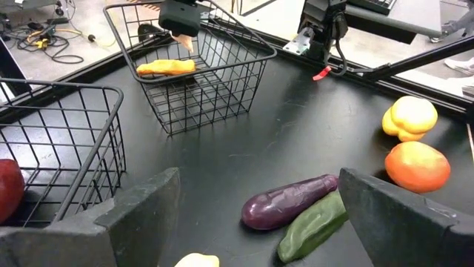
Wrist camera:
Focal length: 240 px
### whats the distance to the red fruit @ (12, 182) from the gripper fingers
(in inches) Number only.
12.2

### What's the planar correction from the current tool axis to the eggplant @ (274, 207)? (in inches) Number only. Positive means right and down.
1.2, 4.9

### Is the gripper going to be short of the eggplant @ (274, 207) even after moving 3 in in the direction it points?
yes

### What's the lateral misalignment of the cucumber @ (320, 221) relative to the jaws? (in inches) Number only. Count right as positive.
3.4

